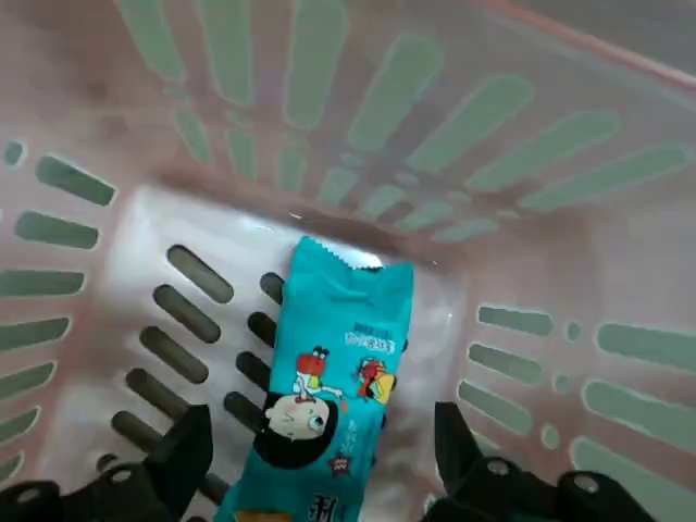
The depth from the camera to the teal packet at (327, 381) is 6.0 inches.
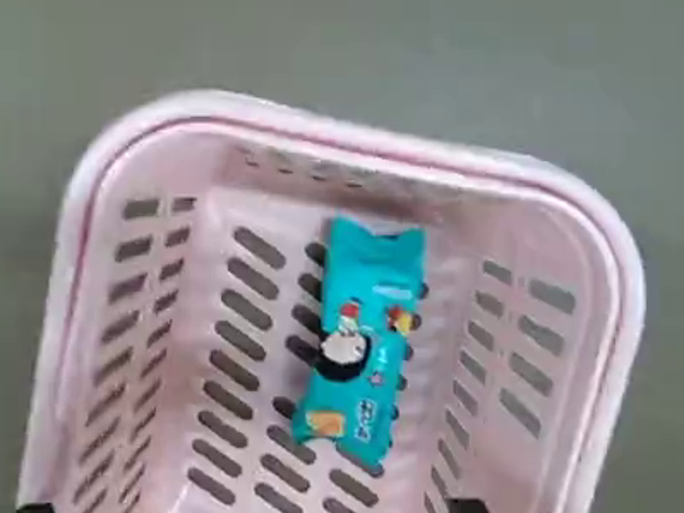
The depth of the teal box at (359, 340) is 13.5 inches.
